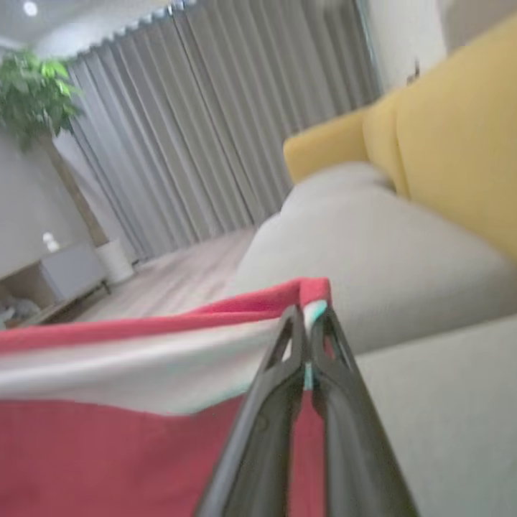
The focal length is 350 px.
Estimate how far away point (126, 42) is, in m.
3.184
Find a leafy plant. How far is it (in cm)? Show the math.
Pixel: (25, 103)
Endpoints: (7, 129), (45, 59)
Apparent size = √((45 − 7)² + (129 − 59)²) = 80 px
Actual size ≈ 62.3 cm
Distance = focal length × actual size / apparent size = 350 × 62.3 / 80 = 272.6 cm
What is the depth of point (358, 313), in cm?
55.4
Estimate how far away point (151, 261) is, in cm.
379.5
